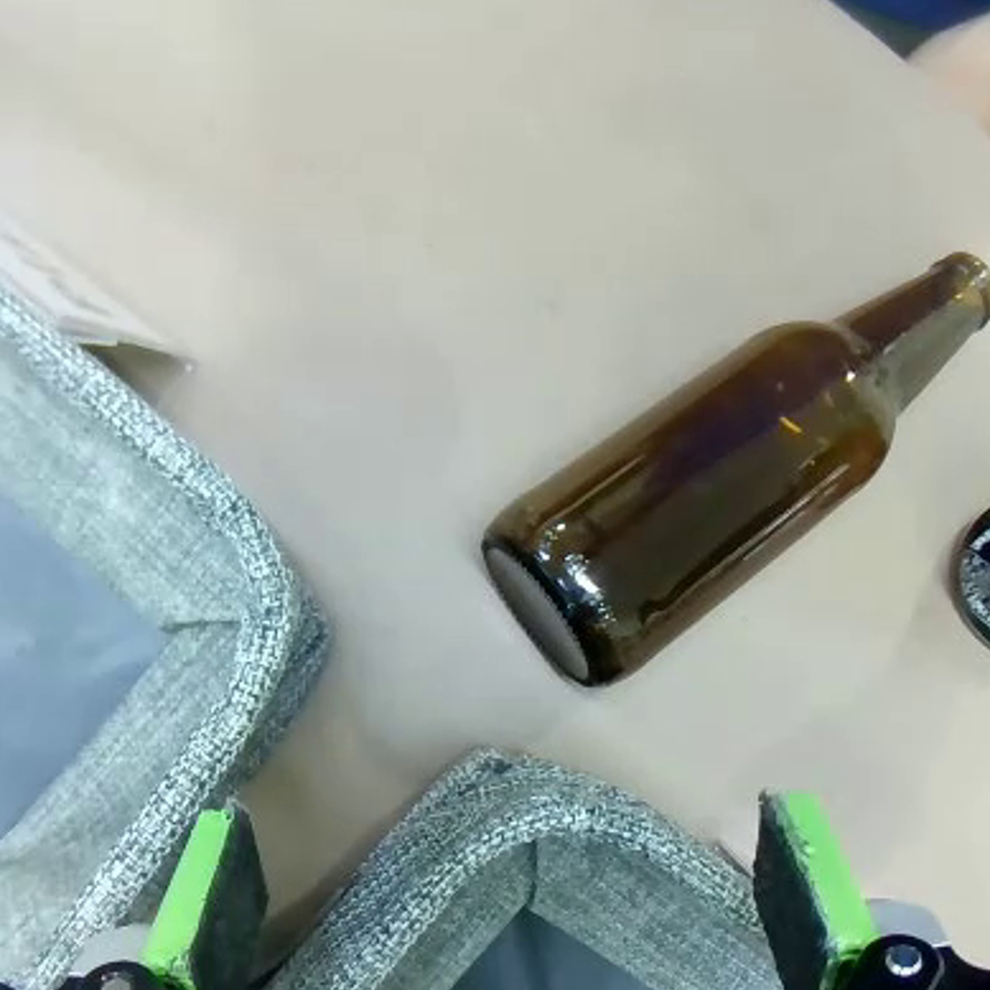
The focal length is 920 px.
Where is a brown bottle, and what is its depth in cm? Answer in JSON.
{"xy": [668, 515], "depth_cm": 22.1}
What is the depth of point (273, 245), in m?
0.266
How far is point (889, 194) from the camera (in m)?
0.303
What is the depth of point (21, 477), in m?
0.227
